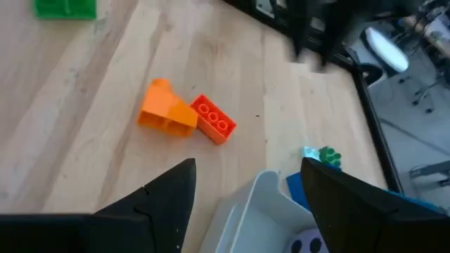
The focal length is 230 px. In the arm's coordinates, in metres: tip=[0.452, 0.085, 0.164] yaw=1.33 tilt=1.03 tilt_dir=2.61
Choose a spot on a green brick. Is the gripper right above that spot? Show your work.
Green brick: pixel (80, 11)
Spot straight below the gripper: (166, 227)
Error right in the picture ≈ -0.153 m
Error up in the picture ≈ 0.231 m
Picture right, in the arm's axes = (cos(yaw), sin(yaw)) = (cos(1.33), sin(1.33)) = (0.238, 0.971)
Picture up, in the arm's axes = (-sin(yaw), cos(yaw)) = (-0.971, 0.238)
Move = error right × picture right + error up × picture up = -0.153 × (0.238, 0.971) + 0.231 × (-0.971, 0.238) = (-0.261, -0.094) m
Goal = tip + move = (0.452, 0.085) + (-0.261, -0.094) = (0.191, -0.009) m
Length of the move = √((-0.261)² + (-0.094)²) = 0.277 m
Lined up (within 0.02 m)? 0.277 ≥ 0.02, so no
